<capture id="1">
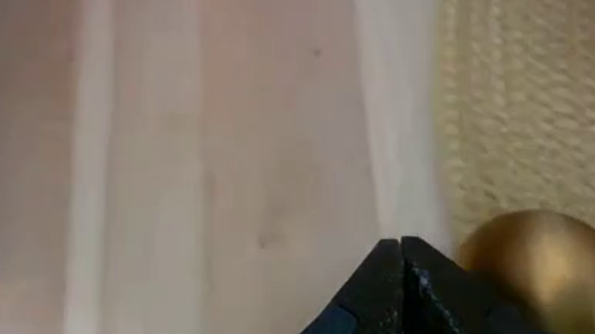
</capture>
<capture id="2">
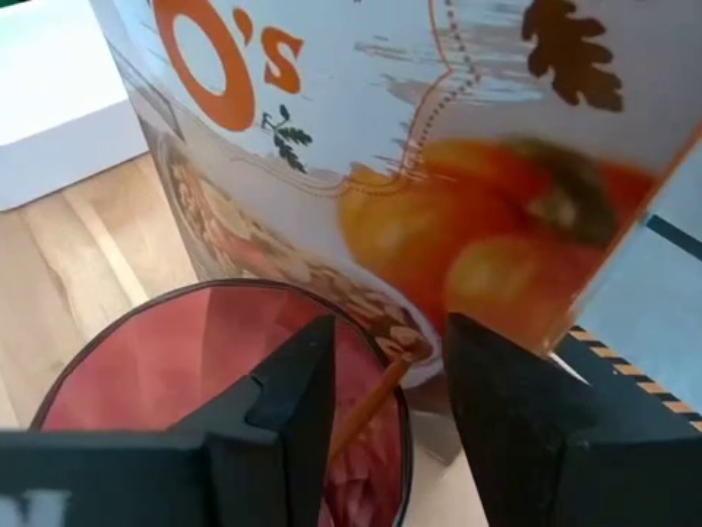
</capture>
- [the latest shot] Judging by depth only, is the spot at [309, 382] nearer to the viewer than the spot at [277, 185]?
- yep
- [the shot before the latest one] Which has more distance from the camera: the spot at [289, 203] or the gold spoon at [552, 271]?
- the spot at [289, 203]
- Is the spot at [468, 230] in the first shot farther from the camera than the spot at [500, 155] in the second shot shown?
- yep
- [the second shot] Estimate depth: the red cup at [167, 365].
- 0.127 meters
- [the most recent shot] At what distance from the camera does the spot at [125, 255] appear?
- 0.334 meters
